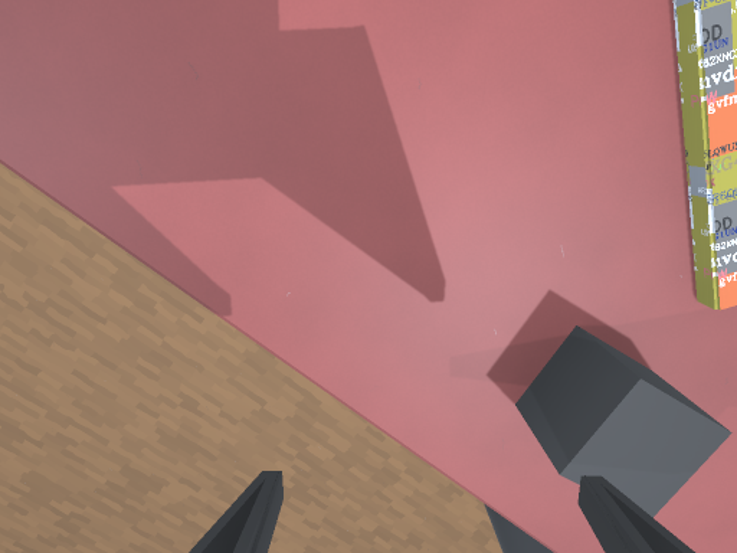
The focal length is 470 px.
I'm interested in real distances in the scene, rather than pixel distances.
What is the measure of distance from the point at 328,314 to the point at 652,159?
0.380 feet

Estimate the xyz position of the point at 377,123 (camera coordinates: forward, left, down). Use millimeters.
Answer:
(140, -3, -46)

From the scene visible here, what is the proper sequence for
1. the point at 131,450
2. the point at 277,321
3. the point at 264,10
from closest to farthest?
the point at 264,10 < the point at 277,321 < the point at 131,450

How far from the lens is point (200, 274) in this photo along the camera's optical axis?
0.151 meters

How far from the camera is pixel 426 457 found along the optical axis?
178 millimetres

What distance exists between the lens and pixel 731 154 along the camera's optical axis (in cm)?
14.1

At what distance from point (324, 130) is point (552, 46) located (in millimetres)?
71

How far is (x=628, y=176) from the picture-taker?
150mm

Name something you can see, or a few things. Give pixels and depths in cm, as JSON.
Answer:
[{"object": "block", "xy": [618, 422], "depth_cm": 13.4}]

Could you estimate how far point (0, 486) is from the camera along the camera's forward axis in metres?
0.949

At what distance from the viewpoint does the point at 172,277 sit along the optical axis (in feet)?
0.495

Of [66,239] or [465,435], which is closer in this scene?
[465,435]

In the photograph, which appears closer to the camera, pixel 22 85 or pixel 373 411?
pixel 22 85

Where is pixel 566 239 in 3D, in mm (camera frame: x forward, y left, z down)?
(155, -66, -12)

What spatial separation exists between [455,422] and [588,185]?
0.095 m

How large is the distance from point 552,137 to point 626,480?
10.7 cm

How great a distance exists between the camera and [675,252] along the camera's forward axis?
159 millimetres

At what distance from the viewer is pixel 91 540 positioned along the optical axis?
3.296 ft
